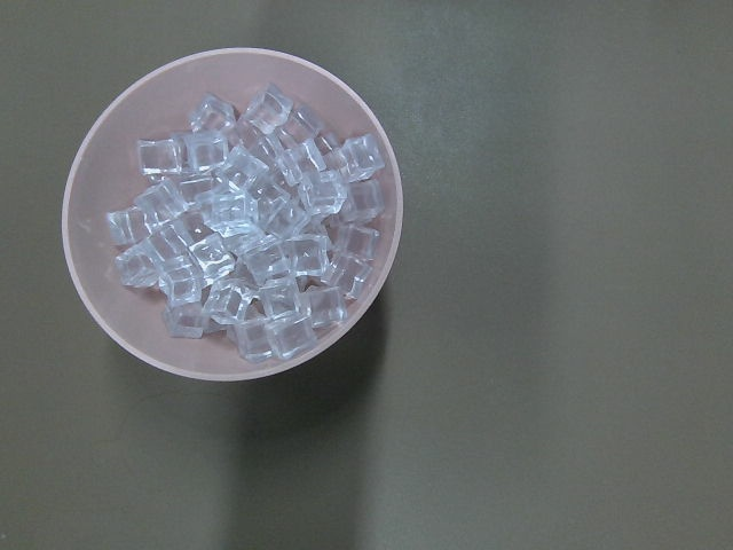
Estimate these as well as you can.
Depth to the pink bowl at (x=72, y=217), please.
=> 31.5 cm
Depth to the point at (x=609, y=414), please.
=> 37.2 cm
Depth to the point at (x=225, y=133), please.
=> 35.8 cm
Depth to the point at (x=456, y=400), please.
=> 37.8 cm
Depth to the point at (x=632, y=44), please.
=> 41.6 cm
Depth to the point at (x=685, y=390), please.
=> 37.2 cm
